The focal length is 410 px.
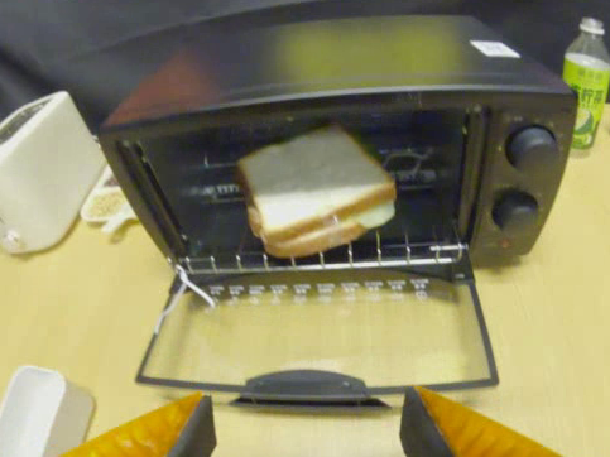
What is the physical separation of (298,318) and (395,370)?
95 millimetres

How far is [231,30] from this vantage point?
2.104ft

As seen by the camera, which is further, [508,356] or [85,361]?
[85,361]

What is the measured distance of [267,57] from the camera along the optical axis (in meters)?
0.305

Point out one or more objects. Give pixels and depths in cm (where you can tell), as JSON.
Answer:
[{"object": "white pop-up toaster", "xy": [30, 173], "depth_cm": 41.4}, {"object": "toaster oven", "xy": [335, 67], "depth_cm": 26.4}, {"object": "green bottle", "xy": [589, 83], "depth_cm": 35.9}, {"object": "white tray", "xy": [39, 419]}, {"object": "wire rack", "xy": [326, 259]}]

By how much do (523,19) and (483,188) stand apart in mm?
576

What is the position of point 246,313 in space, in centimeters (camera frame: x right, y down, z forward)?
(-5.0, 8.3, 34.5)

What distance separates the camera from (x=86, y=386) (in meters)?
0.307

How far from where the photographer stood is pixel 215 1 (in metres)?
0.608

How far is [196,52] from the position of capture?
35.5cm

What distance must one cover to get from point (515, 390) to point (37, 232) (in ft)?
1.785

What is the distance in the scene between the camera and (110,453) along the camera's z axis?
9.1 cm

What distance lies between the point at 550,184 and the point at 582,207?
0.534ft

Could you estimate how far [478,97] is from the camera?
224 mm

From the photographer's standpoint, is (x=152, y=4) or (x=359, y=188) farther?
(x=152, y=4)

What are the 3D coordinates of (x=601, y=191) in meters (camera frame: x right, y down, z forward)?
(0.338, -0.055, 0.383)

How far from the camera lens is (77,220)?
1.670 ft

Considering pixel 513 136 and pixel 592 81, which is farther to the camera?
pixel 592 81
